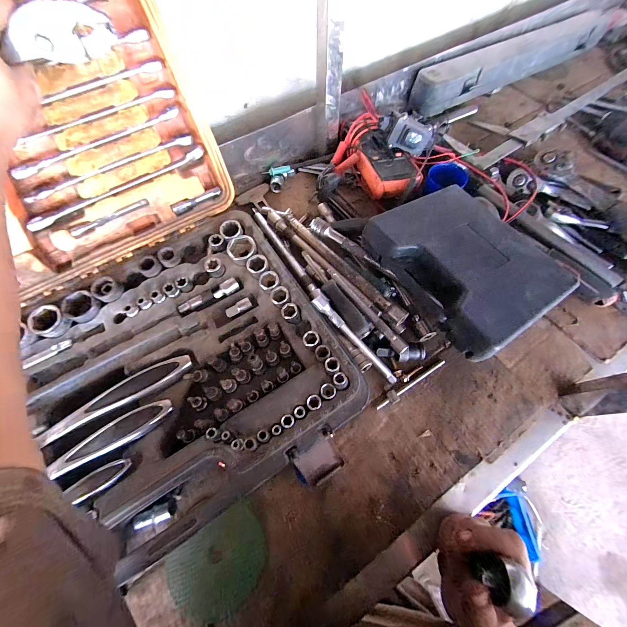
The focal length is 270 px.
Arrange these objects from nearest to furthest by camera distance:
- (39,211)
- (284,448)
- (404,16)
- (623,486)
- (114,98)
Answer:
(284,448) < (114,98) < (39,211) < (404,16) < (623,486)

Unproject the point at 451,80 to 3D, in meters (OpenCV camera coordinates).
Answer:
(0.263, -0.443, 0.511)

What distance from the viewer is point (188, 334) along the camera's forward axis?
0.363m

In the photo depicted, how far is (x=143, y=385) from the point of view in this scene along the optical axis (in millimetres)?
330

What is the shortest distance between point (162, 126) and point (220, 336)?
30.8cm

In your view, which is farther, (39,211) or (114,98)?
(39,211)

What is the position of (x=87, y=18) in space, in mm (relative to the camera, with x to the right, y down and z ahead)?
(-187, -244, 223)

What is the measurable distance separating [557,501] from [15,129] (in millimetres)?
2117

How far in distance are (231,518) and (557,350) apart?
0.471m

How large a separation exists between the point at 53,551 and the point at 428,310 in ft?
1.321

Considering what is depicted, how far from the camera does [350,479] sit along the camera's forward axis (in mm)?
317

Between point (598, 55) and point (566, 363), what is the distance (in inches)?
34.26

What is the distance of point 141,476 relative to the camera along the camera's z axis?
0.922 ft

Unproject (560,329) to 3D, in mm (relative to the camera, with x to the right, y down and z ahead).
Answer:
(357, 23, 389)

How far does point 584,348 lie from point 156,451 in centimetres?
56.7

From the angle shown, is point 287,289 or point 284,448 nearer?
point 284,448

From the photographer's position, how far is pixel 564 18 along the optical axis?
599mm

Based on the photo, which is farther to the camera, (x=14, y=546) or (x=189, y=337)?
(x=189, y=337)

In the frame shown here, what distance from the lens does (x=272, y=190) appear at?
509 millimetres

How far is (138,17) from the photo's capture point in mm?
308

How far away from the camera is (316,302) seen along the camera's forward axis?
1.134 ft

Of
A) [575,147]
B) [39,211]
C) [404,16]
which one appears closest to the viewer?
[39,211]

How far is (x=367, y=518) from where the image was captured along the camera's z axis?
30.5 centimetres
